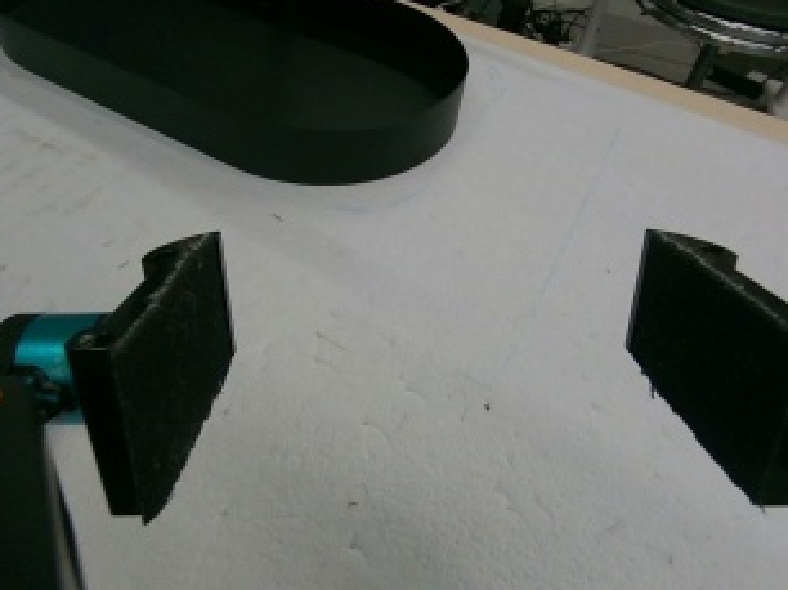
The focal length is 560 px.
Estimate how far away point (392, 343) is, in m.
0.205
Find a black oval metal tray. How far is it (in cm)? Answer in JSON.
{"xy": [300, 81], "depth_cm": 32.3}
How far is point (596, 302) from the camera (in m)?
0.227
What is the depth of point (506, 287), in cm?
22.8
